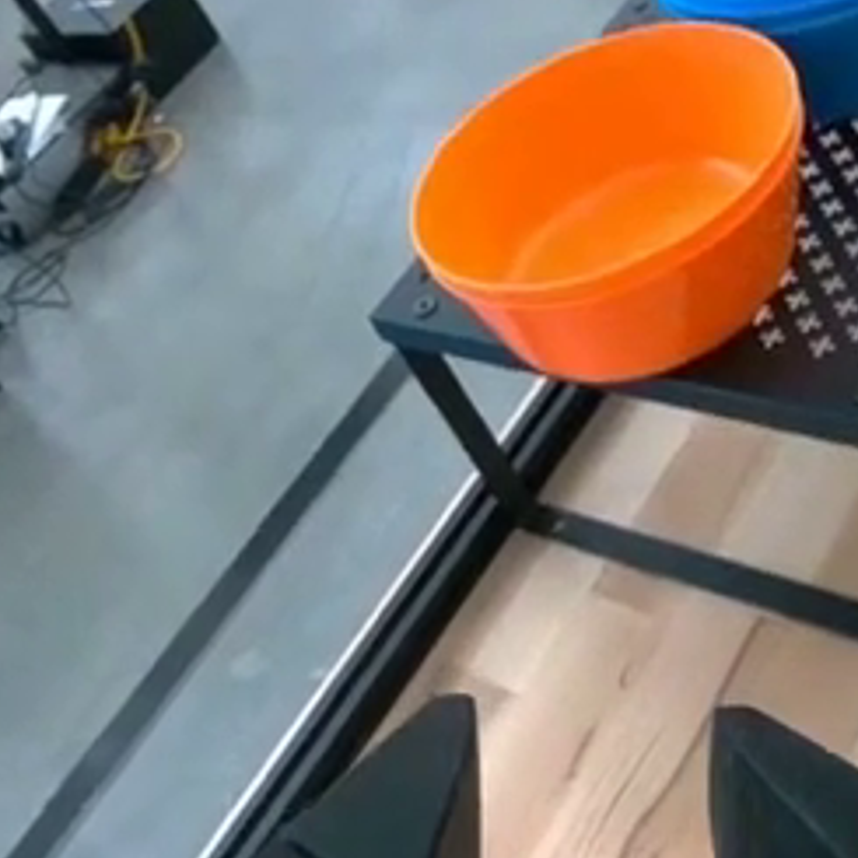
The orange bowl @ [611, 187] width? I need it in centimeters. 11.6 centimeters
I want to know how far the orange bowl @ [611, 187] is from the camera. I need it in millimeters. 386 millimeters
